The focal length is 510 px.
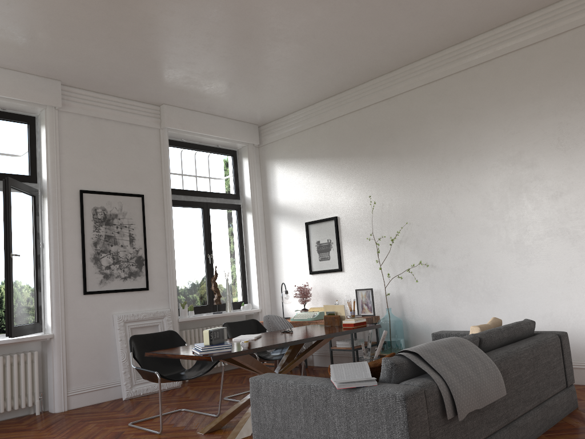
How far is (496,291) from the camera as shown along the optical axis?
229 inches

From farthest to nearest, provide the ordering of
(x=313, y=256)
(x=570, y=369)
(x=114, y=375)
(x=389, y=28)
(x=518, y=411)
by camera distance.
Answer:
(x=313, y=256) > (x=114, y=375) > (x=389, y=28) > (x=570, y=369) > (x=518, y=411)

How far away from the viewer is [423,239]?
21.3ft

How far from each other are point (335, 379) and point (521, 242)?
3.61 metres

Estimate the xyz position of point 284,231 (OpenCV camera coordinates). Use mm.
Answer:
(-126, 20, 8265)

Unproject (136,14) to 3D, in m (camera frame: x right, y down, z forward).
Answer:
(-1.52, -2.12, 4.96)

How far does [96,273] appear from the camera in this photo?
6412 millimetres

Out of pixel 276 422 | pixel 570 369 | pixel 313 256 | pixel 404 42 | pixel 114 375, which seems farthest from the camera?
pixel 313 256

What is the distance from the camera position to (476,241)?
5988 millimetres

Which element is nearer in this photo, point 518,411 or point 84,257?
point 518,411

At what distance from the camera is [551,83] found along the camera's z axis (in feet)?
17.8

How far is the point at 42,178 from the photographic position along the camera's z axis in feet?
20.5

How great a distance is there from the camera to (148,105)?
285 inches

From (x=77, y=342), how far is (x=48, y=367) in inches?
16.6

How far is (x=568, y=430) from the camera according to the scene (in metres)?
3.77

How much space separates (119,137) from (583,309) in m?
5.98

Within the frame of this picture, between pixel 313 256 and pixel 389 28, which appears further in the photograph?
pixel 313 256

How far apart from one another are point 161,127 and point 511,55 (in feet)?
15.4

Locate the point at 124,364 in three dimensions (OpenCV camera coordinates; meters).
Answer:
(-2.11, 1.69, 6.38)

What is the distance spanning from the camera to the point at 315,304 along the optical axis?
305 inches

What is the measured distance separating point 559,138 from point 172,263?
510 centimetres

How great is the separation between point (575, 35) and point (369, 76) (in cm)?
252

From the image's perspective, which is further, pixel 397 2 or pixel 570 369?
pixel 397 2
